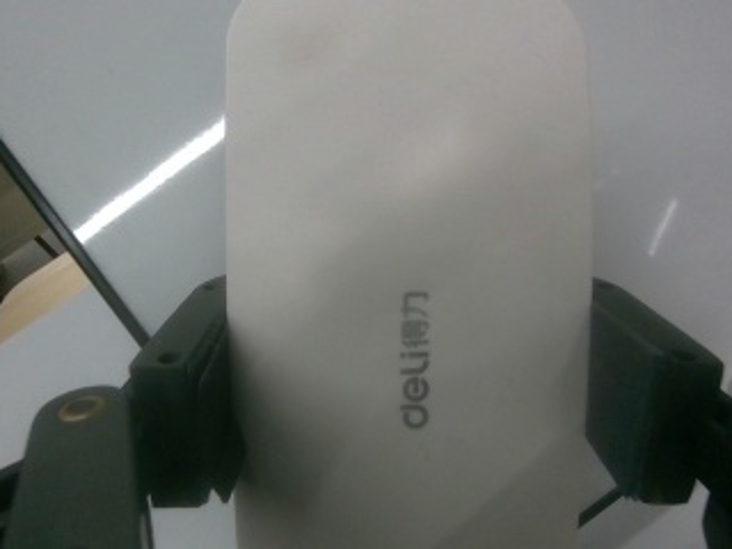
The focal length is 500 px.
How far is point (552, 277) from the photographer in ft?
0.265

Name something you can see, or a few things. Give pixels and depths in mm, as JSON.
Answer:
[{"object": "eraser", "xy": [408, 284], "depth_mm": 80}]

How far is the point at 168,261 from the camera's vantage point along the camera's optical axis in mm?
113

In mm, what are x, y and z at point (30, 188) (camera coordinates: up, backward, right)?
(19, -108, -74)

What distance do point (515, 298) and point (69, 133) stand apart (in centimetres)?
10.1

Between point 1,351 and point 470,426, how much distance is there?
1.081 feet

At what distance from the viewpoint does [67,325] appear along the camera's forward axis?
11.62 inches

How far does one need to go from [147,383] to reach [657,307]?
0.129 m

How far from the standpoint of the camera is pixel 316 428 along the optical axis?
0.082m

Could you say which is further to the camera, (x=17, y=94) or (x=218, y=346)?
(x=17, y=94)

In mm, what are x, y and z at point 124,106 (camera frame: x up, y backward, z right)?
(38, -110, -55)

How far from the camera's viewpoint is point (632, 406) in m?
0.070

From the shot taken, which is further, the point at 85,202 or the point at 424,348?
the point at 85,202

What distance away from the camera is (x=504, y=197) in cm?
8.0

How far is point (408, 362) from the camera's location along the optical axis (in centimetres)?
8.0

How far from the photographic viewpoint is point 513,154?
3.13 inches

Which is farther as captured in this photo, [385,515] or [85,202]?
[85,202]

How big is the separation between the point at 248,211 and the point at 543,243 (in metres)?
0.048
